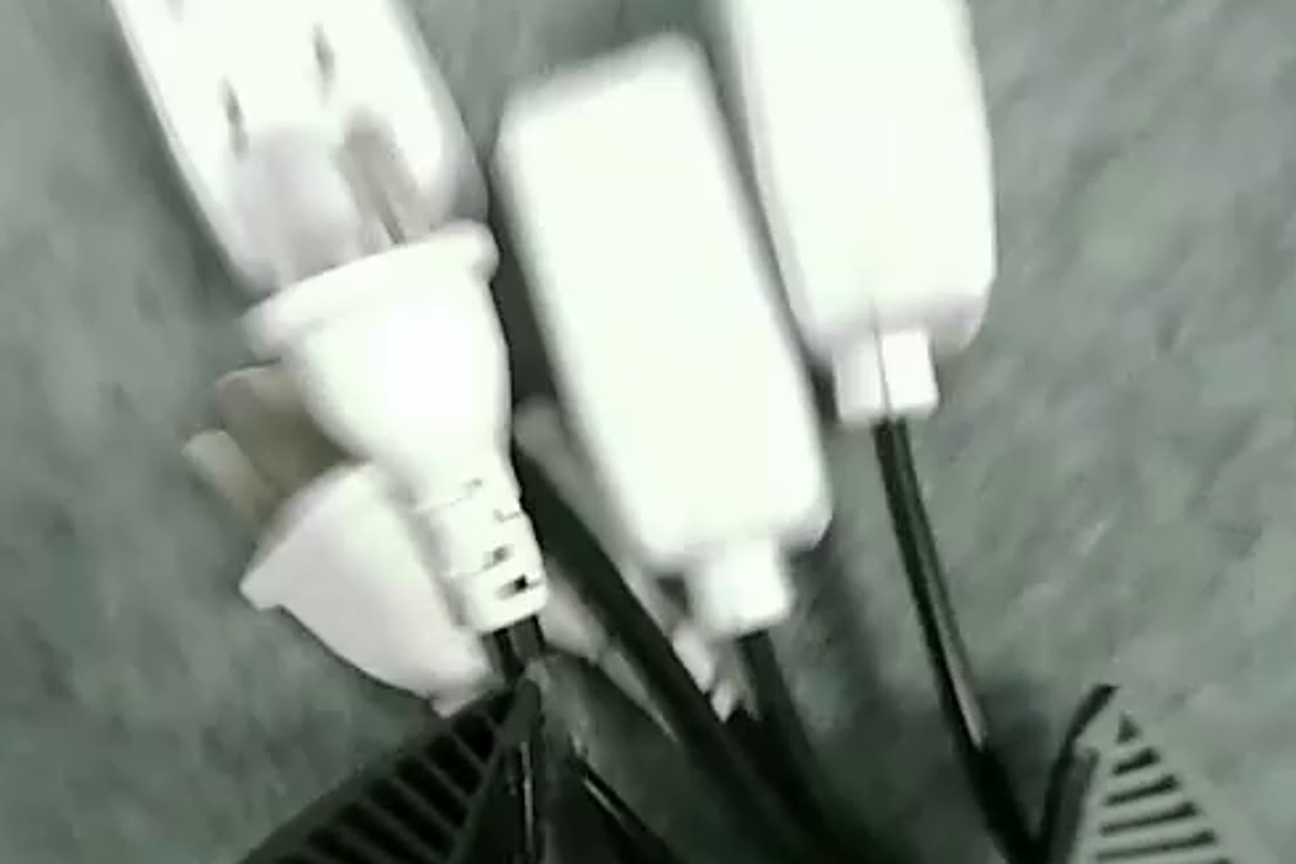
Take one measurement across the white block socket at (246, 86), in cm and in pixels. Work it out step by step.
Physical size ≈ 3.1 cm
Opposite edges: (157, 124), (409, 19)
Size in the image = √((409 - 157)² + (124 - 19)²) = 273 px
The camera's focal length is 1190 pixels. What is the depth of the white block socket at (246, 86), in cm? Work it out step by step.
Distance from the camera = focal length · physical size / size in the image = 1190 · 3.1 / 273 = 13.5 cm
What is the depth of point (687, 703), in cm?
12.4
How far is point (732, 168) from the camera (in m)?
0.113
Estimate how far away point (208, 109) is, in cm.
13.4
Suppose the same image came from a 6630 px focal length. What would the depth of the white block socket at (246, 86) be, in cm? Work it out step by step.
Distance from the camera = focal length · physical size / size in the image = 6630 · 3.1 / 273 = 75.3 cm
